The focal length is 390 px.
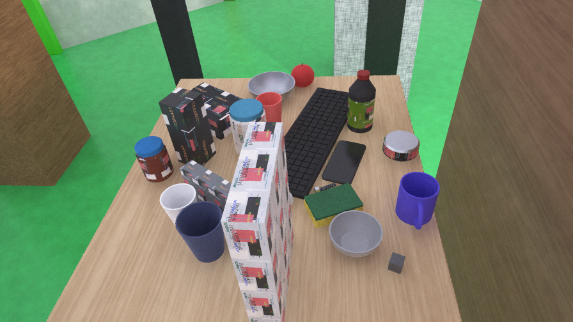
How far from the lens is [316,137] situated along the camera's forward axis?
3.276 feet

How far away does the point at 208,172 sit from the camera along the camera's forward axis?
32.11 inches

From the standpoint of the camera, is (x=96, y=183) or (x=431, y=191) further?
(x=96, y=183)

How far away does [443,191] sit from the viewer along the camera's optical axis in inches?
55.77

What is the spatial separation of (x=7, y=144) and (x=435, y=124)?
2.07m

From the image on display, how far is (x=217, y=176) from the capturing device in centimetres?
80.4

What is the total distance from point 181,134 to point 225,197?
9.03 inches

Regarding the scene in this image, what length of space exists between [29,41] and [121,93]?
796 millimetres

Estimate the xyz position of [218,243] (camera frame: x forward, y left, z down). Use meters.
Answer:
(0.728, 0.128, 0.154)

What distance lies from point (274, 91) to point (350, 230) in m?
0.57

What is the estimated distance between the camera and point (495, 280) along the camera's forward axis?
96.9 centimetres

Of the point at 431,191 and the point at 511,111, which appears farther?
the point at 511,111

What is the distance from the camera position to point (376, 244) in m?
0.74

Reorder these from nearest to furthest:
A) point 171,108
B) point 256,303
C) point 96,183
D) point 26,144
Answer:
point 256,303 → point 171,108 → point 26,144 → point 96,183

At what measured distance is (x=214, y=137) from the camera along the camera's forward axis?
105.1 centimetres

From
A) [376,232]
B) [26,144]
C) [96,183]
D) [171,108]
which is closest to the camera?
[376,232]

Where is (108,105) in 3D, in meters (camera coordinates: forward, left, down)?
(2.433, 1.118, -0.351)

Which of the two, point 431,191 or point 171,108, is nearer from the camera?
point 431,191

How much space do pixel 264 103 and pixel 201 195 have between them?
0.31 m

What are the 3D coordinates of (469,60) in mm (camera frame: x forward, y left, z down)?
(1159, -548, -301)

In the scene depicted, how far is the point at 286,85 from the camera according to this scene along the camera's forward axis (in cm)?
118.3

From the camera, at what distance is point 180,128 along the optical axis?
2.907 feet

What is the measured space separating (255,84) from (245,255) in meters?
0.77
